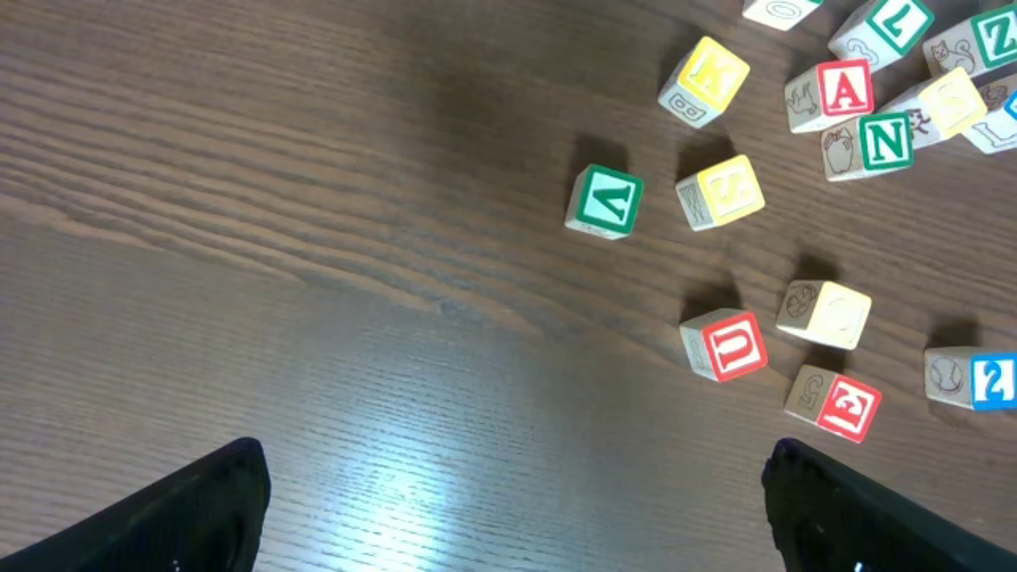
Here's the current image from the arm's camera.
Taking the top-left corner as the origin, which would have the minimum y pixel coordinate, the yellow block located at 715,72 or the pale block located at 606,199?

The yellow block

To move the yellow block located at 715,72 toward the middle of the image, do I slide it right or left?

Left

